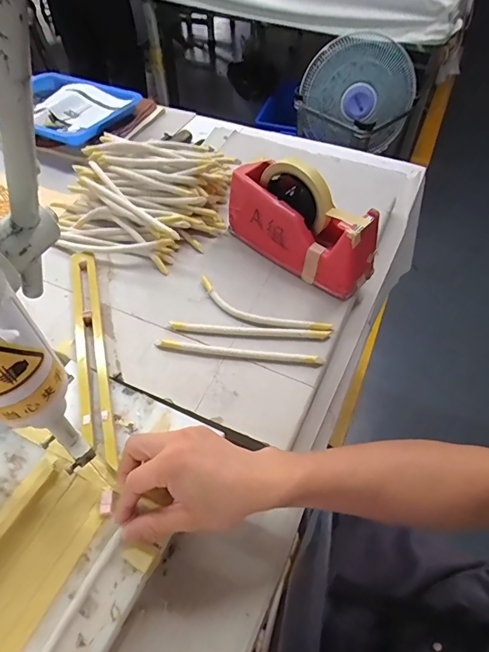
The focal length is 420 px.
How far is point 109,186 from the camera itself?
1.910ft

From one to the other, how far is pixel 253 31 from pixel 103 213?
2.311 meters

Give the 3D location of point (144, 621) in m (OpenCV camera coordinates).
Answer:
(-0.091, 0.268, 0.385)

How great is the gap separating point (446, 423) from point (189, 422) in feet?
3.686

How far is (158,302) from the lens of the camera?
533 mm

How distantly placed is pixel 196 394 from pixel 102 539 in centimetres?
15.8

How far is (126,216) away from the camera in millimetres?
575

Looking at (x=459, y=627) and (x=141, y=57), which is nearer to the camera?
(x=459, y=627)

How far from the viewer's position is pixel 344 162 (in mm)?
737

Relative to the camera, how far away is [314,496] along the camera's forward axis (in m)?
0.360

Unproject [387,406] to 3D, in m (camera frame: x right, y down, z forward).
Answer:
(0.466, 0.262, 1.381)

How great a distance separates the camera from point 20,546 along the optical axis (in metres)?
0.363

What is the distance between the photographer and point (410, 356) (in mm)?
1423

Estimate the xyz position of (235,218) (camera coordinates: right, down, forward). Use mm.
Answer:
(-12, -144, 571)

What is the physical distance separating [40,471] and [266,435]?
21.9 cm

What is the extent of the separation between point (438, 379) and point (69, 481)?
1.260 meters

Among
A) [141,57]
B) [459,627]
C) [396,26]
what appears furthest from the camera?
[141,57]

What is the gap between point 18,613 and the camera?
336 millimetres

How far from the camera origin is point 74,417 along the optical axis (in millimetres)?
440

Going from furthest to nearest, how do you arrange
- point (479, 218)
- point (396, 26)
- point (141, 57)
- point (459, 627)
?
point (141, 57) → point (396, 26) → point (479, 218) → point (459, 627)

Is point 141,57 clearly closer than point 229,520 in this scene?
No

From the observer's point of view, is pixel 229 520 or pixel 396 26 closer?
pixel 229 520

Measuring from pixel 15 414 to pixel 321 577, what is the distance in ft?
1.153
